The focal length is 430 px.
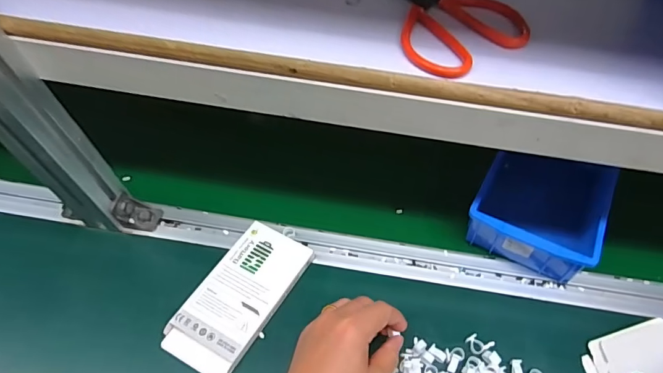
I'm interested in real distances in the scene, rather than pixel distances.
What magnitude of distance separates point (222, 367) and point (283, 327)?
0.217 feet

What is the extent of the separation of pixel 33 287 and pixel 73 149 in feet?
0.499

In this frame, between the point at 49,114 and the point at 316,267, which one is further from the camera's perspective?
the point at 316,267

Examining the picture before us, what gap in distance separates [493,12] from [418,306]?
0.282 meters

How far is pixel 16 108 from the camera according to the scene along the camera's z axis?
1.248ft

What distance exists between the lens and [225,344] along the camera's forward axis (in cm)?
40.9

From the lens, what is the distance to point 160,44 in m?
0.330

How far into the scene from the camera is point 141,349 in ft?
1.398

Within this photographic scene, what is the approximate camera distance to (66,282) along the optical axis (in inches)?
18.56

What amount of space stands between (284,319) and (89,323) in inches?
7.36

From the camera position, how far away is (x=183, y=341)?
1.380ft

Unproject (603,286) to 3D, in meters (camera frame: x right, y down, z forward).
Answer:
(0.303, 0.111, 0.439)

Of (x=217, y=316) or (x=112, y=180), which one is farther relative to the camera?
(x=112, y=180)

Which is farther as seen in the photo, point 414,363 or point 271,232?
point 271,232

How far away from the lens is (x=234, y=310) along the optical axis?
1.404 feet

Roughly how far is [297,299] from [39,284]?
0.258 metres

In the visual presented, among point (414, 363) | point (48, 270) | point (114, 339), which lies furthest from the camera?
point (48, 270)

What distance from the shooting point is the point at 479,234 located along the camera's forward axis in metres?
0.454

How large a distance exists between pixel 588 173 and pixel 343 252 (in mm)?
309

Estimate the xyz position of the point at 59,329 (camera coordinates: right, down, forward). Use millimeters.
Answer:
(-258, 139, 442)

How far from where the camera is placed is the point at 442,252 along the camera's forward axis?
0.470 m

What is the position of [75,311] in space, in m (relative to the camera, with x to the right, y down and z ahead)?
(-0.248, 0.125, 0.453)

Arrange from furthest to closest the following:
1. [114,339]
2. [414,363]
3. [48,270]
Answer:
[48,270] → [114,339] → [414,363]
